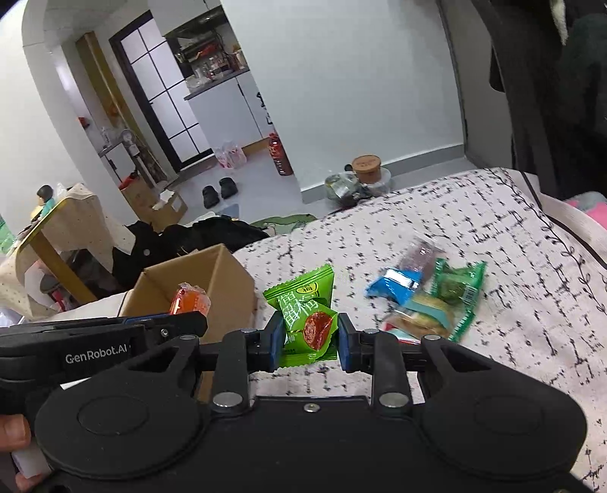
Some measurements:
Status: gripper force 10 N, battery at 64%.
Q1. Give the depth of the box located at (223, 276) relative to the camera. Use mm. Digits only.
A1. 310

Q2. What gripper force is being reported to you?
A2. 10 N

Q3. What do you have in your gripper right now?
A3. I'm holding a green packet with a reddish picture on its front.

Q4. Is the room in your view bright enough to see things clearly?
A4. Yes, the room is well lit and most things are clear to see.

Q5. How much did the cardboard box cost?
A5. I can't tell from the image.

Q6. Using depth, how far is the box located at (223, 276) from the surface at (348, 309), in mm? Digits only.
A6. 146

